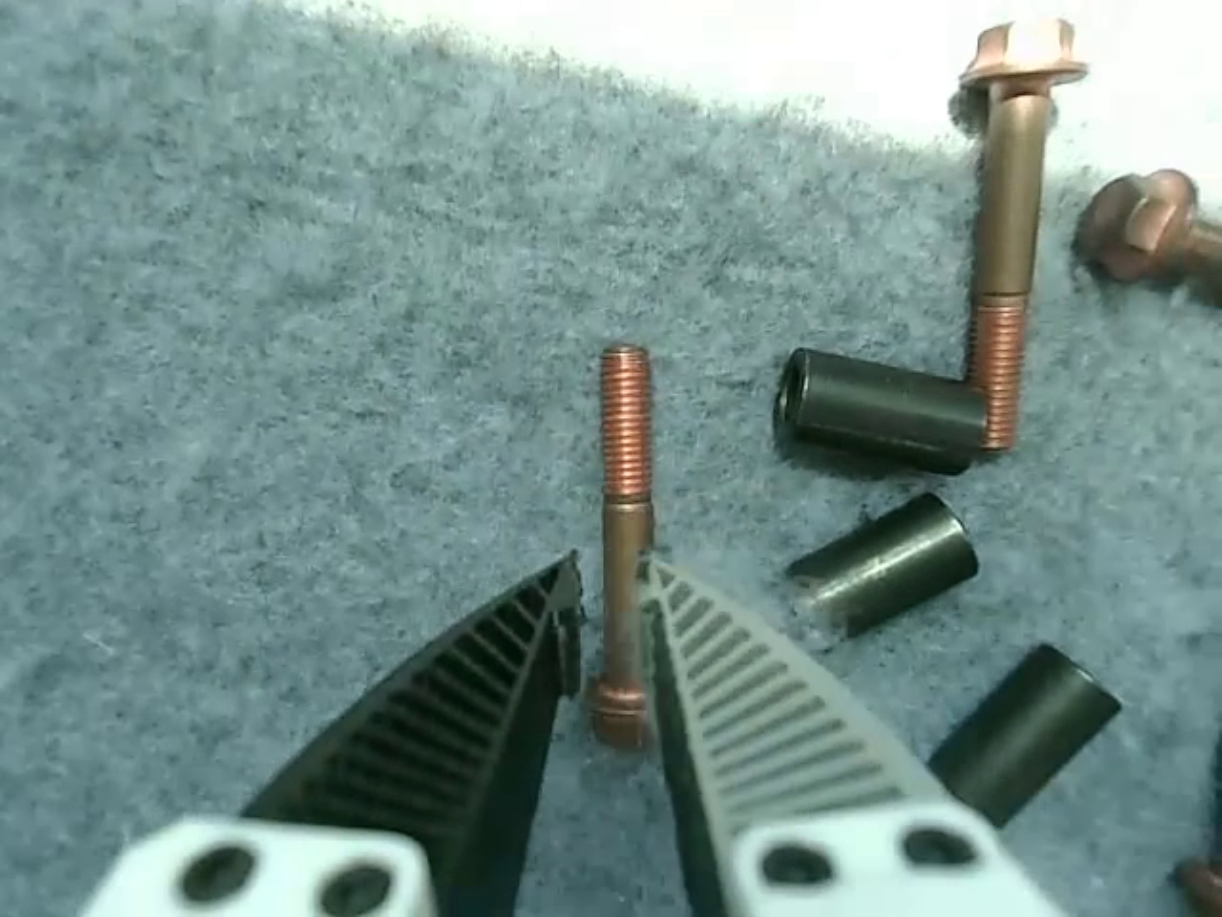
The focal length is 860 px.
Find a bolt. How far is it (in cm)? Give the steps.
Pixel: (627, 459)
Opposite edges: (616, 745), (628, 346)
Span in the image = √((628 - 616)² + (745 - 346)²) = 399 px
Physical span ≈ 7.5 cm
Depth = focal length × physical span / span in the image = 860 × 7.5 / 399 = 16.2 cm
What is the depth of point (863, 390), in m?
0.15
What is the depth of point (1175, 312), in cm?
16.5
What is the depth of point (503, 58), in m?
0.15
